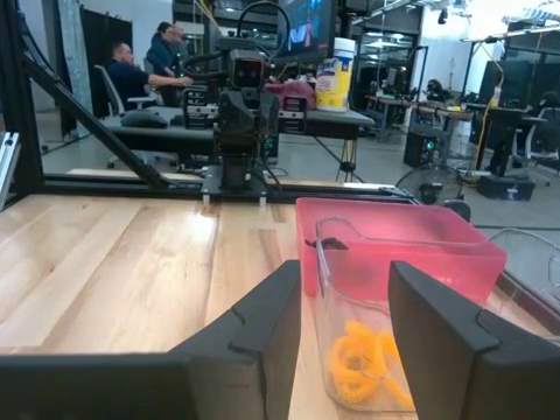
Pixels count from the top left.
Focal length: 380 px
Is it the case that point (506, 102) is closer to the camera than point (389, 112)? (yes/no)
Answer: Yes
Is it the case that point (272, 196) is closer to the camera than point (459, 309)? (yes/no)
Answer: No
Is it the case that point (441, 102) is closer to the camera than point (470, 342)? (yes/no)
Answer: No
